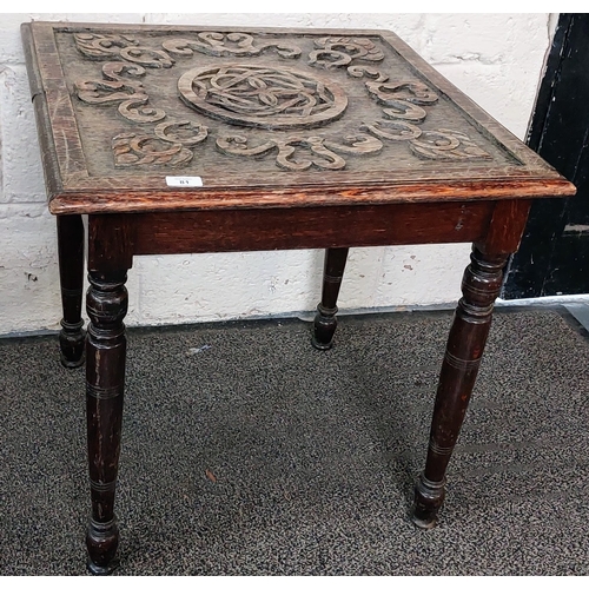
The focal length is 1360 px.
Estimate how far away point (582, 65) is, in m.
2.241
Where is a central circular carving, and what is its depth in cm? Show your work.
Position in the image: (262, 96)
Endpoints: (178, 87), (346, 105)
Span in the image = √((346 - 178)² + (105 - 87)²) = 169 px
Real span ≈ 22.3 cm
Depth = focal length · real span / span in the image = 1360 · 22.3 / 169 = 179.5 cm
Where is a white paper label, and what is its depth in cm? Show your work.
Position in the image: (184, 180)
Endpoints: (166, 180), (202, 182)
Span in the image = √((202 - 166)² + (182 - 180)²) = 36 px
Real span ≈ 4.0 cm
Depth = focal length · real span / span in the image = 1360 · 4.0 / 36 = 151.1 cm
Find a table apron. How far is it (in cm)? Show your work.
Position in the image: (309, 226)
Endpoints: (132, 233), (489, 219)
Span in the image = √((489 - 132)² + (233 - 219)²) = 357 px
Real span ≈ 42.3 cm
Depth = focal length · real span / span in the image = 1360 · 42.3 / 357 = 161.1 cm
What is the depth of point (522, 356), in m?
2.346
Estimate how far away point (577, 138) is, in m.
2.312
